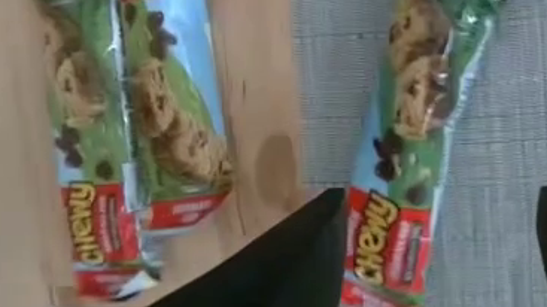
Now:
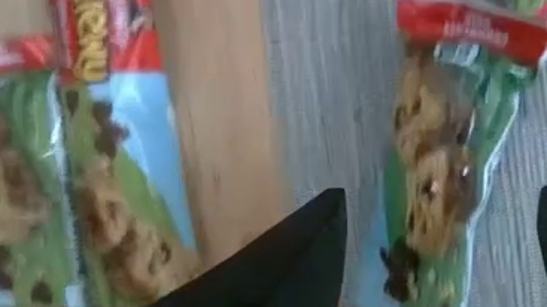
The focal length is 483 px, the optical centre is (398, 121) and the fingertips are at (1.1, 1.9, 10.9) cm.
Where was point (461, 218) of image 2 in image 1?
[438, 115]
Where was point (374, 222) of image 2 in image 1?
[369, 118]
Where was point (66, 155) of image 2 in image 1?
[124, 60]
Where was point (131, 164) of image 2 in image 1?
[177, 66]
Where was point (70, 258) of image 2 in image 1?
[126, 143]
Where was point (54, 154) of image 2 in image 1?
[114, 58]
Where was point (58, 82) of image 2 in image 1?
out of view
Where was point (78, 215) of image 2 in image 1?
[132, 107]
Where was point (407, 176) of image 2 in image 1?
[397, 79]
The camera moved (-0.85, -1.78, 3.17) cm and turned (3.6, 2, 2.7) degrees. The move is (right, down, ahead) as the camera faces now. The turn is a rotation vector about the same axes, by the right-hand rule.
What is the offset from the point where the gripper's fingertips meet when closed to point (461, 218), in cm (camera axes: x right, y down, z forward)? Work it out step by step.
In image 1: (438, 115)
Lens distortion: small
With the camera's turn undone = (438, 115) rotated by (-3.6, -2, -2.7) degrees = (421, 144)
Disparity in y = 144 − 218 = -74 px
Pixels from centre = 144 − 121 = 23 px
Depth = (focal length × move down − pixels from centre × move ahead) ÷ disparity = (483 × (-1.78) − 23 × 3.17) ÷ (-74) = (-859.74 − 72.91) ÷ (-74) = -932.65 ÷ (-74) = 12.6 cm
Right of the camera = (x − centre x) × depth ÷ focal length = (461 − 398) × 12.6 ÷ 483 = 1.6 cm
Down from the camera = (y − centre y) × depth ÷ focal length = (218 − 121) × 12.6 ÷ 483 = 2.5 cm
Offset = (right, down, depth) − fingertips = (1.6, 2.5, 12.6) − (1.1, 1.9, 10.9) = (0.5, 0.6, 1.7) cm
Between the fingers? maybe
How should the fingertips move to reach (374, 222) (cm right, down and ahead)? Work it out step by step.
In image 1: (369, 118)
Lens distortion: small
With the camera's turn undone = (369, 118) rotated by (-3.6, -2, -2.7) degrees = (353, 150)
Disparity in y = 150 − 222 = -72 px
Pixels from centre = 150 − 121 = 29 px
Depth = (focal length × move down − pixels from centre × move ahead) ÷ disparity = (483 × (-1.78) − 29 × 3.17) ÷ (-72) = (-859.74 − 91.93) ÷ (-72) = -951.67 ÷ (-72) = 13.2 cm
Right of the camera = (x − centre x) × depth ÷ focal length = (374 − 398) × 13.2 ÷ 483 = -0.7 cm
Down from the camera = (y − centre y) × depth ÷ focal length = (222 − 121) × 13.2 ÷ 483 = 2.8 cm
Offset = (right, down, depth) − fingertips = (-0.7, 2.8, 13.2) − (1.1, 1.9, 10.9) = (-1.8, 0.9, 2.3) cm
Between the fingers? no
